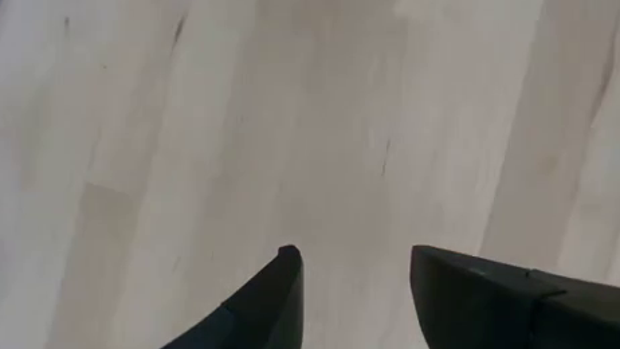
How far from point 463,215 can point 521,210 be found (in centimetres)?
3.7

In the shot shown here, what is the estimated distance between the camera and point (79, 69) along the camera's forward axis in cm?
33.1

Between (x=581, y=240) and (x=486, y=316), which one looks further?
(x=581, y=240)

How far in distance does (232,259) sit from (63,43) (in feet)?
0.68

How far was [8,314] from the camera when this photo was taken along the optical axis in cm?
32.7

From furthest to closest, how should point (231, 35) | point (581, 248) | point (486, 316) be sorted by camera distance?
point (231, 35) > point (581, 248) > point (486, 316)

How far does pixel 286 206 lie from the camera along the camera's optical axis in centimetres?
30.0

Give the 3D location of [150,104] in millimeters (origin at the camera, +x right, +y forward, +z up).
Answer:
(-115, 320, 51)

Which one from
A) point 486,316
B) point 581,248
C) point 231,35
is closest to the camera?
point 486,316

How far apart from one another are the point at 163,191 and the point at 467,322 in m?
0.28

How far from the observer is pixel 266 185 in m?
0.30

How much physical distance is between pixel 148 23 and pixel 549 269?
0.33 meters

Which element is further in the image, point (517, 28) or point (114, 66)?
point (114, 66)

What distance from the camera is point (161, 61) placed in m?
0.32

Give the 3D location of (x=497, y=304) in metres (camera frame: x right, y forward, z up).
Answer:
(0.030, 0.066, -0.020)

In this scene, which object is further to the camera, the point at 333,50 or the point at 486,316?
the point at 333,50

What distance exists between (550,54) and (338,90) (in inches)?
5.52

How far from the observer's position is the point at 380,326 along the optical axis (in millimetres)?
285

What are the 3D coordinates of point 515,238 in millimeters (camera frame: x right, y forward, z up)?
(134, 275, -41)

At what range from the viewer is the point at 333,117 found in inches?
11.76

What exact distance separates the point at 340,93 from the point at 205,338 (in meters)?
0.25

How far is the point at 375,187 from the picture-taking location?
0.955ft

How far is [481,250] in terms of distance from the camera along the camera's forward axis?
27.8 cm
